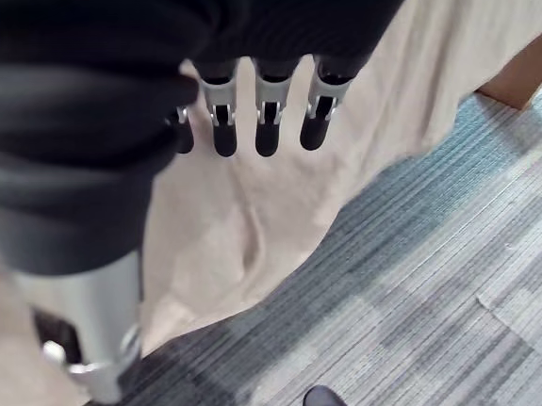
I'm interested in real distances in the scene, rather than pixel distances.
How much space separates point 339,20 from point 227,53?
0.032 metres

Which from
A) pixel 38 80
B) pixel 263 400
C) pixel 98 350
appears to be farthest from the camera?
pixel 263 400

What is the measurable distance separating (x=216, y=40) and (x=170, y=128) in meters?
0.033

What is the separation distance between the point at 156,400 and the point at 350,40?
0.659 m

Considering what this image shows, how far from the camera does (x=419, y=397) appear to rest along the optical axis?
1.705 feet

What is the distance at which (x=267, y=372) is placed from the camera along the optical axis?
547 mm

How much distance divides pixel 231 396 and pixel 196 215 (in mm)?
485

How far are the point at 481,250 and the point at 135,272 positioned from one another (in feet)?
2.365

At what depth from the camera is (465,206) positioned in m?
0.653

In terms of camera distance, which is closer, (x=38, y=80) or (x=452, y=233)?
(x=38, y=80)

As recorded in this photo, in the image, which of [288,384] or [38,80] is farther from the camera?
[288,384]

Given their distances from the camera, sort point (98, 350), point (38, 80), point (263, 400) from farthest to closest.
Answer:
point (263, 400) > point (98, 350) > point (38, 80)

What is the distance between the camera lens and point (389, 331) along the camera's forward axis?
1.847 feet

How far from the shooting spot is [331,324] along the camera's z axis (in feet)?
1.879

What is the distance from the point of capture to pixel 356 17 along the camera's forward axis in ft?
0.265

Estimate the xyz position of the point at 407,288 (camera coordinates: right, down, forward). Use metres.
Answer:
(0.271, 0.171, 0.589)

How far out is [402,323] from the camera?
567mm

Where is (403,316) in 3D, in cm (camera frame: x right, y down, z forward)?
(25.7, 22.1, 57.1)

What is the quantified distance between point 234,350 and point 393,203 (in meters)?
0.456

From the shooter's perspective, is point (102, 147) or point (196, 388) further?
point (196, 388)

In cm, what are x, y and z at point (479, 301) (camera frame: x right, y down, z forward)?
(40.3, 19.2, 57.6)

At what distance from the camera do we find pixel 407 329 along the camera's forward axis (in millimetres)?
563

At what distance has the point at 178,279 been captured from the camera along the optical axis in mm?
200
